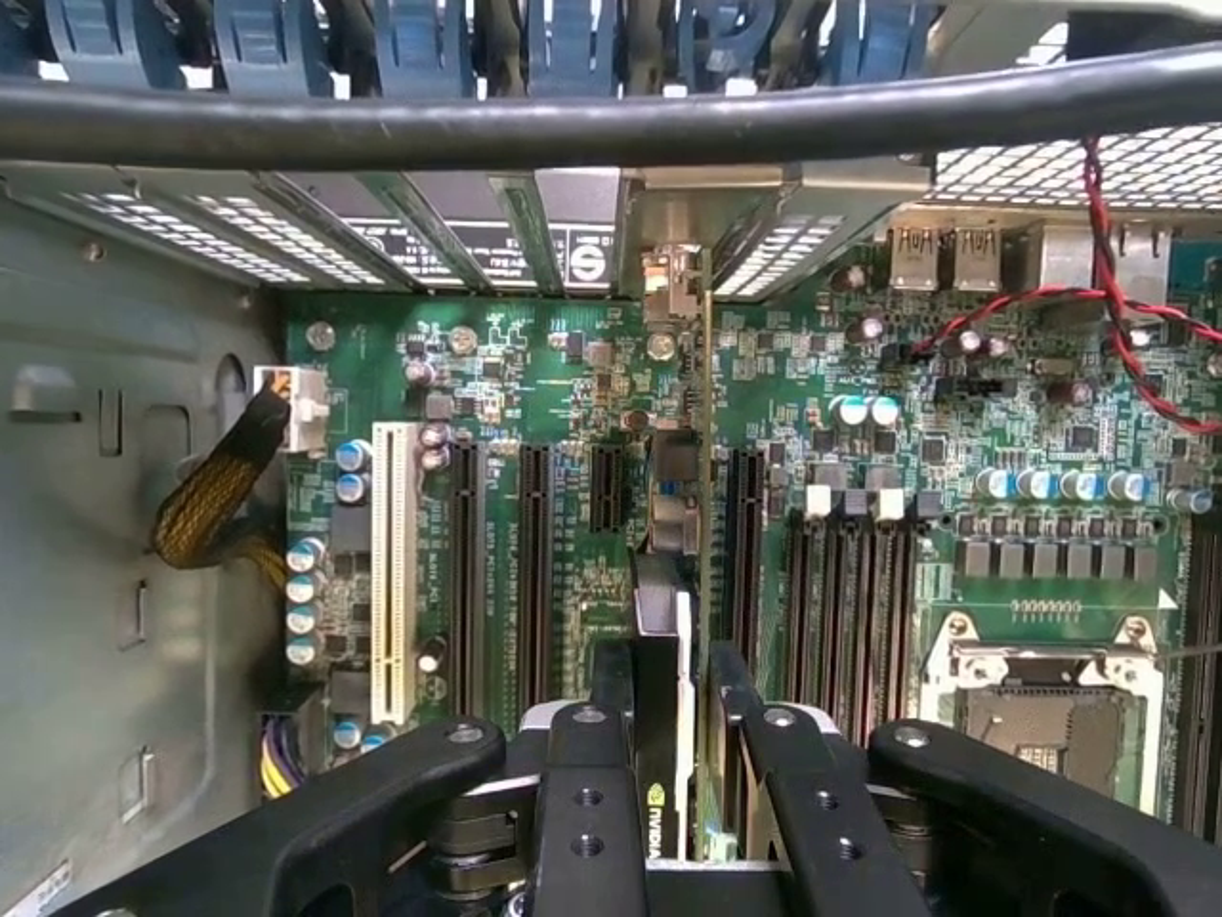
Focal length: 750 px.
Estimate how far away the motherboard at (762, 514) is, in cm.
22.8
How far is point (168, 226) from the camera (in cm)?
13.9
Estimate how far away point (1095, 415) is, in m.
0.225
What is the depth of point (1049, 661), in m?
0.228
